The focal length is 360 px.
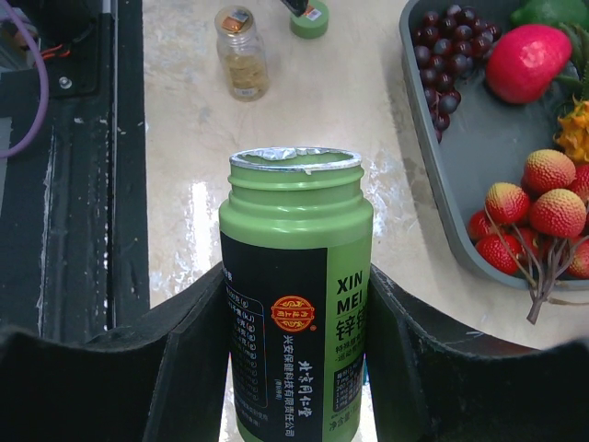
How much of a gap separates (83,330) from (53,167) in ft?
0.609

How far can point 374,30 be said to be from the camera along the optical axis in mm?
467

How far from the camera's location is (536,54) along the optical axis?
14.39 inches

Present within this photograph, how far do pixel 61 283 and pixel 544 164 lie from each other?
46.6 cm

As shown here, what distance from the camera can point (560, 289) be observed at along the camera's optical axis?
29.9 centimetres

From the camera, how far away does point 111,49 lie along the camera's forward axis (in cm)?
45.7

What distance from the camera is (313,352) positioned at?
0.108 meters

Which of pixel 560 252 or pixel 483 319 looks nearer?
pixel 560 252

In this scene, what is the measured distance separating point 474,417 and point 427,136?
328 mm

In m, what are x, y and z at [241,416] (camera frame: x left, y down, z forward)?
(0.021, 0.068, 0.128)

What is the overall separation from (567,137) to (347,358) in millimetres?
379

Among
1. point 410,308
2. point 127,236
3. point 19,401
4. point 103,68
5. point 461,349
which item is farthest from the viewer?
point 103,68

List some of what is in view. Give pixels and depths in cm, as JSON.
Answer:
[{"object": "green pill bottle", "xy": [296, 305], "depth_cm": 10.1}]

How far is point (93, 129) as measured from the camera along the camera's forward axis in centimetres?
41.7

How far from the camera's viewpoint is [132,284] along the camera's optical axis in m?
0.367

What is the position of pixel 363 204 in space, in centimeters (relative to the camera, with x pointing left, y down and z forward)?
(-1.8, -0.6, 10.6)

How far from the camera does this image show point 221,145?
41.3 centimetres

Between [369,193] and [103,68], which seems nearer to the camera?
[369,193]
